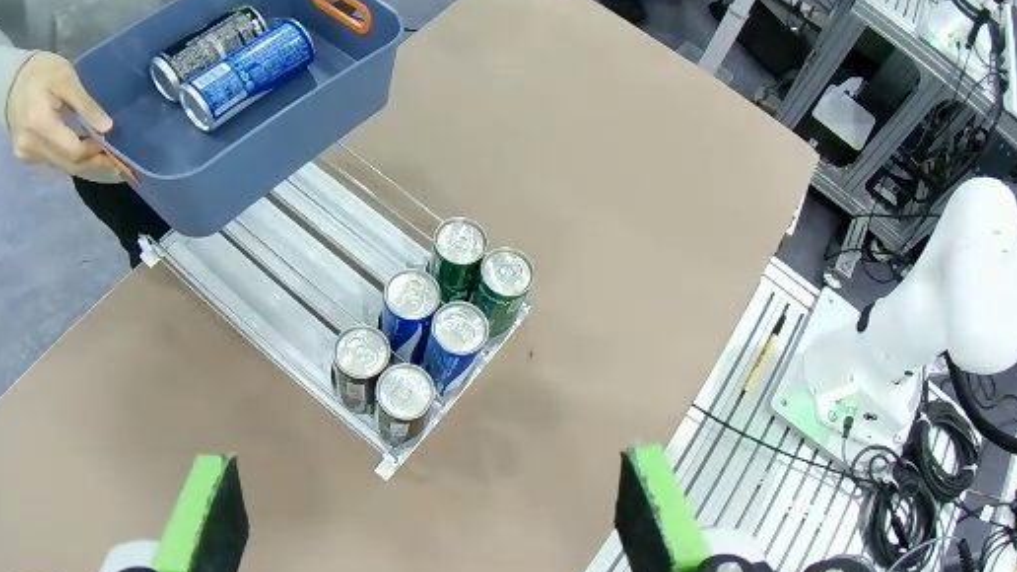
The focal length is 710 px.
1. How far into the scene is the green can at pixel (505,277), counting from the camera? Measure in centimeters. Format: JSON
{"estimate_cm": 66.4}
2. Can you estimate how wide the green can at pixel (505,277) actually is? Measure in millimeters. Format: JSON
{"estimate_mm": 47}
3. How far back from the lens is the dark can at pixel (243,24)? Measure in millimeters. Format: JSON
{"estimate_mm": 654}
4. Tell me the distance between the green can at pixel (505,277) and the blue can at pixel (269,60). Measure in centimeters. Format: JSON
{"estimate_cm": 30.1}
